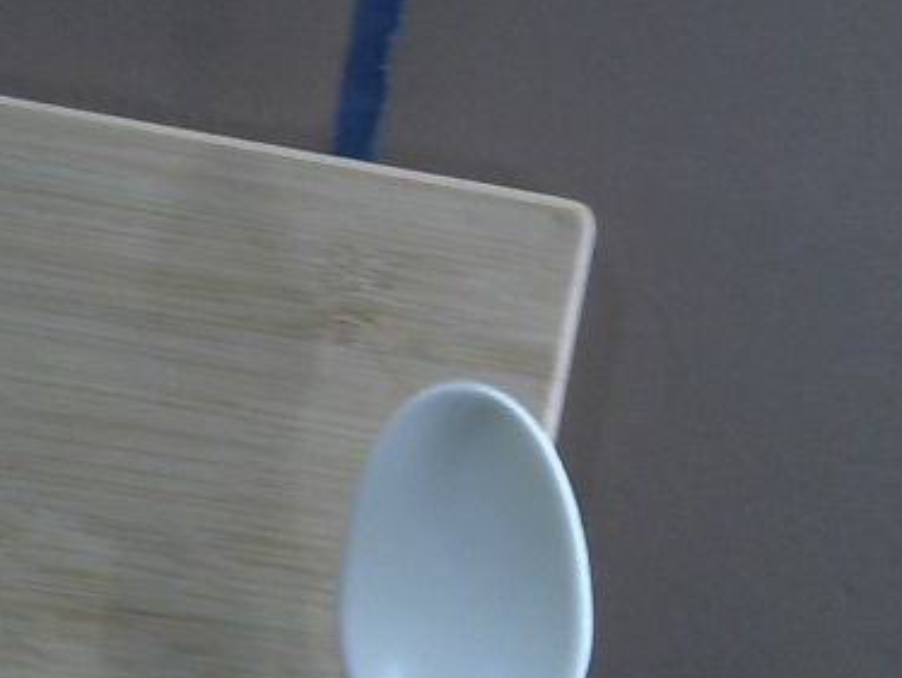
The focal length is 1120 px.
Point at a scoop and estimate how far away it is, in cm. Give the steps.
Position in the image: (466, 597)
Edge pixels: (343, 652), (589, 652)
Apparent span = 589 - 343 = 246 px
Actual span ≈ 3.4 cm
Distance from the camera = focal length * actual span / apparent span = 1120 * 3.4 / 246 = 15.5 cm
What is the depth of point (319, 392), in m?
0.212
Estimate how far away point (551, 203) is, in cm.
21.5
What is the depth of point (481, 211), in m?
0.214
